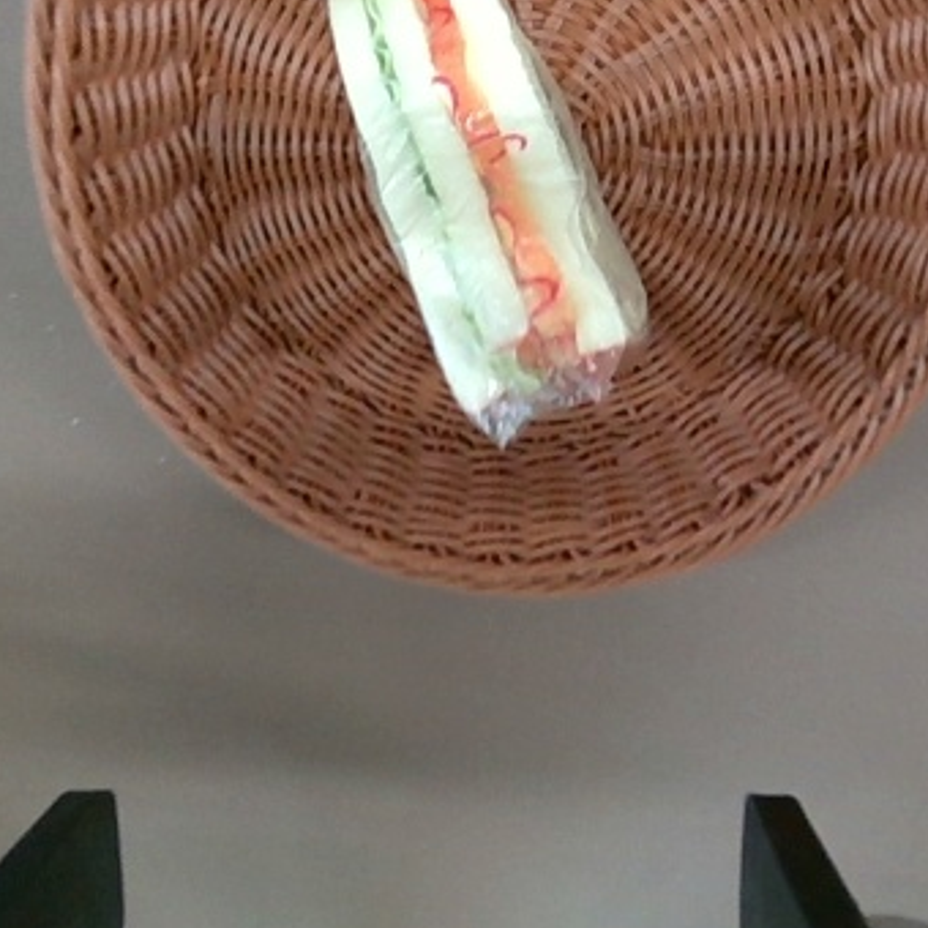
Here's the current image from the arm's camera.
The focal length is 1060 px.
**Figure out whether the basket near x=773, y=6 lies left or right of the hand.
1: right
2: left**
1: right

**From the fingertips, how far forward (along the gripper axis) is the basket?
1: 1.30 m
2: 0.69 m
3: 0.36 m
4: 0.19 m**
4: 0.19 m

**How far is the basket from the tool's pointing line, up or down, in the wrist camera image?
1: 0.17 m down
2: 0.17 m up**
2: 0.17 m up

